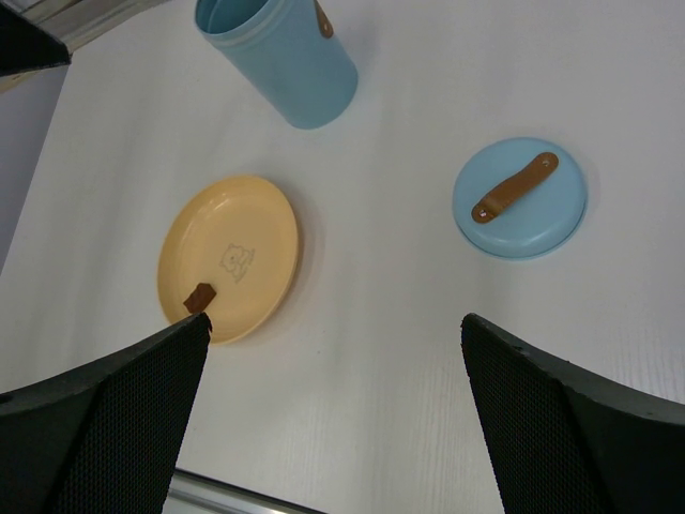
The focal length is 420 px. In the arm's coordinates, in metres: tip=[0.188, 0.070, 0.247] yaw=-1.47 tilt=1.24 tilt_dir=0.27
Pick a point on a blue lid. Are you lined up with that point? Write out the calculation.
Blue lid: pixel (538, 222)
Spot straight below the gripper: (456, 368)
Offset right in the image ≈ 0.080 m
Offset up in the image ≈ 0.111 m
Image right, in the arm's axes = (cos(yaw), sin(yaw)) = (cos(-1.47), sin(-1.47)) = (0.101, -0.995)
Image up, in the arm's axes = (-sin(yaw), cos(yaw)) = (0.995, 0.101)
Move = offset right × image right + offset up × image up = 0.080 × (0.101, -0.995) + 0.111 × (0.995, 0.101) = (0.119, -0.068) m
Goal = tip + move = (0.188, 0.070) + (0.119, -0.068) = (0.307, 0.002) m
Distance to move = √(0.119² + (-0.068)²) = 0.137 m
Lined up (within 0.02 m)? 0.137 ≥ 0.02, so no
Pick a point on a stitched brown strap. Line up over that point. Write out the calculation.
Stitched brown strap: pixel (517, 186)
Spot straight below the gripper: (456, 368)
Offset right in the image ≈ 0.067 m
Offset up in the image ≈ 0.138 m
Image right, in the arm's axes = (cos(yaw), sin(yaw)) = (cos(-1.47), sin(-1.47)) = (0.101, -0.995)
Image up, in the arm's axes = (-sin(yaw), cos(yaw)) = (0.995, 0.101)
Move = offset right × image right + offset up × image up = 0.067 × (0.101, -0.995) + 0.138 × (0.995, 0.101) = (0.144, -0.053) m
Goal = tip + move = (0.188, 0.070) + (0.144, -0.053) = (0.332, 0.017) m
Distance to move = √(0.144² + (-0.053)²) = 0.153 m
Lined up to begin with (within 0.02 m)? 0.153 ≥ 0.02, so no
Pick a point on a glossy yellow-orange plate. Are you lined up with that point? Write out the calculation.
Glossy yellow-orange plate: pixel (231, 240)
Spot straight below the gripper: (456, 368)
Offset right in the image ≈ -0.249 m
Offset up in the image ≈ 0.155 m
Image right, in the arm's axes = (cos(yaw), sin(yaw)) = (cos(-1.47), sin(-1.47)) = (0.101, -0.995)
Image up, in the arm's axes = (-sin(yaw), cos(yaw)) = (0.995, 0.101)
Move = offset right × image right + offset up × image up = -0.249 × (0.101, -0.995) + 0.155 × (0.995, 0.101) = (0.129, 0.263) m
Goal = tip + move = (0.188, 0.070) + (0.129, 0.263) = (0.317, 0.333) m
Distance to move = √(0.129² + 0.263²) = 0.293 m
Lined up (within 0.02 m)? 0.293 ≥ 0.02, so no
